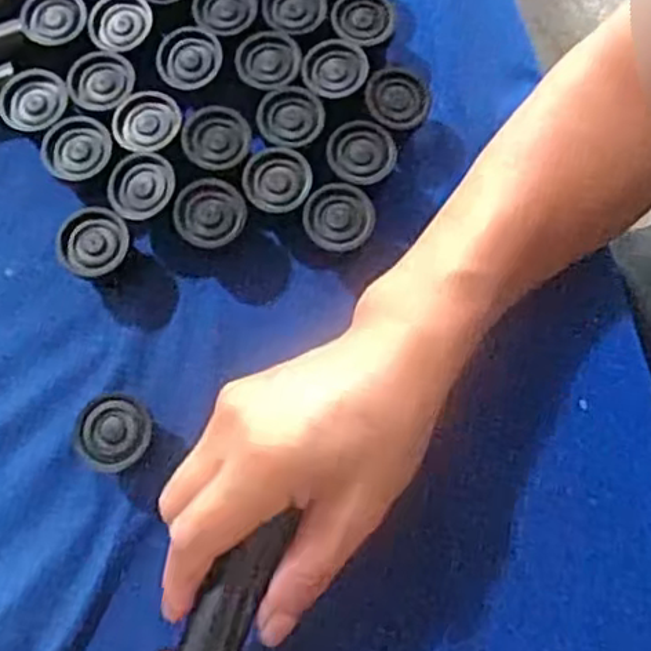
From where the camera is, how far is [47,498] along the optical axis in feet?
1.311

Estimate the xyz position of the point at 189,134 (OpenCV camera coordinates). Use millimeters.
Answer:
(-71, -100, 410)

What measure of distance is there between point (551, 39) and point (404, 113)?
906 millimetres

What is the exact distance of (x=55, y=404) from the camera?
40.9 cm

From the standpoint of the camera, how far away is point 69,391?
1.350ft

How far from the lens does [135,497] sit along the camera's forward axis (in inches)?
15.74

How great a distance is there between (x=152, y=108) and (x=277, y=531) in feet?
0.728

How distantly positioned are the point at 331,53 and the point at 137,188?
4.97 inches

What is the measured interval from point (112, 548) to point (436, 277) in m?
0.196

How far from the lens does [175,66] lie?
420 millimetres

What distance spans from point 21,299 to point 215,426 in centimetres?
15.4

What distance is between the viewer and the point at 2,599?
15.18 inches

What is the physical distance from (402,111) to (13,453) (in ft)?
0.846

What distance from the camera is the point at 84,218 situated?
0.402m

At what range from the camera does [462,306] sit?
1.172 feet

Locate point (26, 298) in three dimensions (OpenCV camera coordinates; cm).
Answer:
(-15.5, -1.6, 42.4)

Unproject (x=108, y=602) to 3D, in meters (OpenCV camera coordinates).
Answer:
(-0.099, 0.124, 0.392)

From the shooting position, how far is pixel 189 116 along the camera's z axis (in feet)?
1.349
